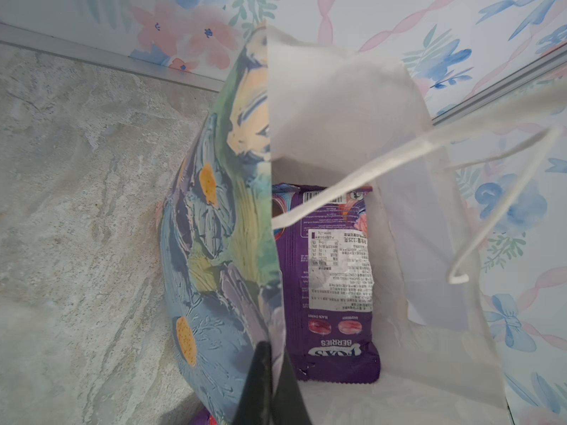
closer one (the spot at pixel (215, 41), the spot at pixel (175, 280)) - The spot at pixel (175, 280)
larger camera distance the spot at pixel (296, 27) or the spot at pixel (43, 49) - The spot at pixel (296, 27)
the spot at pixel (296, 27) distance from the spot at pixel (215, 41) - 5.0 inches
